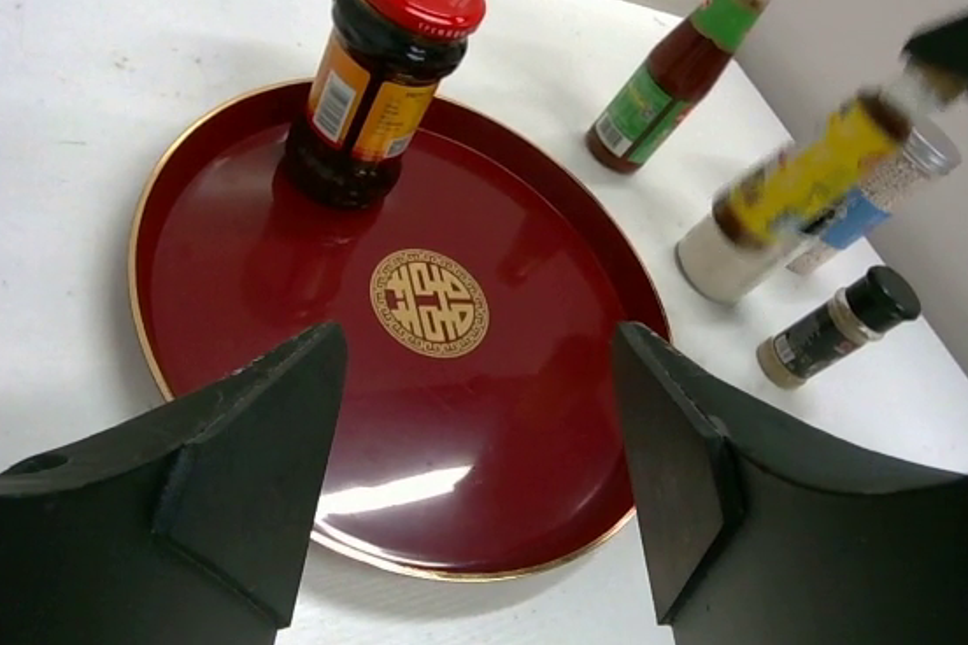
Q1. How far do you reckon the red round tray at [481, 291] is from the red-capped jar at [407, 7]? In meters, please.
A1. 0.169 m.

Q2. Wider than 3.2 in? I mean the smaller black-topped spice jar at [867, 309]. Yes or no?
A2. No.

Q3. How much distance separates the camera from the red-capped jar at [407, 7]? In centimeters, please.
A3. 29.1 cm.

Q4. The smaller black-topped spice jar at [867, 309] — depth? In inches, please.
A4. 16.9 in.

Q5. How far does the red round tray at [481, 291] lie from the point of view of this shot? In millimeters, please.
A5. 400 mm.

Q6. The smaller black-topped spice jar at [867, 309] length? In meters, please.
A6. 0.110 m.

